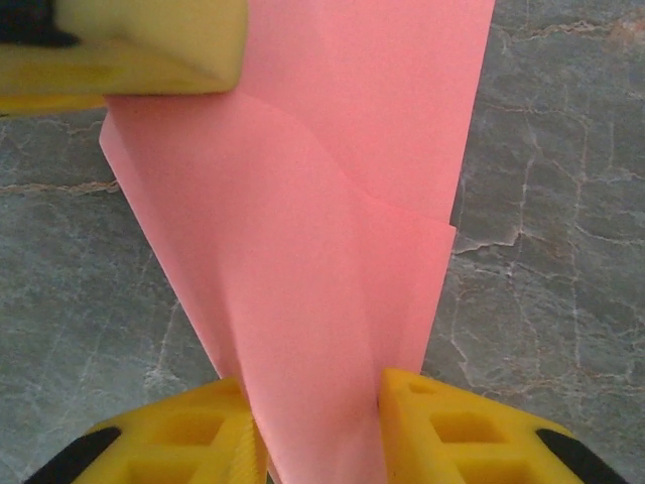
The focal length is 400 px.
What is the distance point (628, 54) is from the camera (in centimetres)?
11.3

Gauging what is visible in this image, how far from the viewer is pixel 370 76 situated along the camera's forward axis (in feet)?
0.336

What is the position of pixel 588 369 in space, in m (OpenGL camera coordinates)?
(0.065, -0.033, -0.098)

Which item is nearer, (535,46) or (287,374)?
(287,374)

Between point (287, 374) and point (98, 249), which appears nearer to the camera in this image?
point (287, 374)

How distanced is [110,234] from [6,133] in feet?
0.141

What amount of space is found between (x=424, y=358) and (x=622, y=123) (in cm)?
8.6

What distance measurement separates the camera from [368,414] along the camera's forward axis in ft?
0.288

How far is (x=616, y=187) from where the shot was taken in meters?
0.106

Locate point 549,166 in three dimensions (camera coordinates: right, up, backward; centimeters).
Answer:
(6.1, 2.0, -10.7)

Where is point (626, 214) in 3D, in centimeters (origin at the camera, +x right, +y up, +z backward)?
(8.1, 0.7, -10.5)

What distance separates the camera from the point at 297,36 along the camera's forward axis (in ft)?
0.327

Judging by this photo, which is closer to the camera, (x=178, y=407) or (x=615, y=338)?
(x=178, y=407)

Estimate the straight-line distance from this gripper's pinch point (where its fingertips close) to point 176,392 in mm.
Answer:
38

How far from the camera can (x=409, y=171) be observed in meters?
0.102

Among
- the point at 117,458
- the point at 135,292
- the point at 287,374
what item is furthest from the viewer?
the point at 135,292

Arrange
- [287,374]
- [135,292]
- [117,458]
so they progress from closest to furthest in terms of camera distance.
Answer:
[117,458] < [287,374] < [135,292]

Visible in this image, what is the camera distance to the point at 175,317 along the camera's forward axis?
0.328 feet

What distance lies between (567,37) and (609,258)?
0.065 meters

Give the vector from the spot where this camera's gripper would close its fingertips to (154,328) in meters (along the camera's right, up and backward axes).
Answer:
(-0.044, 0.013, -0.006)

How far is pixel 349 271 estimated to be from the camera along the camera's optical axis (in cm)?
9.0

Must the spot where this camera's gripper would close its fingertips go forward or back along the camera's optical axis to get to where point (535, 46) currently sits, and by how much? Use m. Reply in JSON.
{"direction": "forward", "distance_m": 0.021}

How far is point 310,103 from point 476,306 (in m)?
0.066

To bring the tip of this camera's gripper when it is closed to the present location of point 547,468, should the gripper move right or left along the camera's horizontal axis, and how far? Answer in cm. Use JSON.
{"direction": "right", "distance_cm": 3.0}

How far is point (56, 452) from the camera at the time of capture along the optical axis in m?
0.094

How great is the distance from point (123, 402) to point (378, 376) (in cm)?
6.3
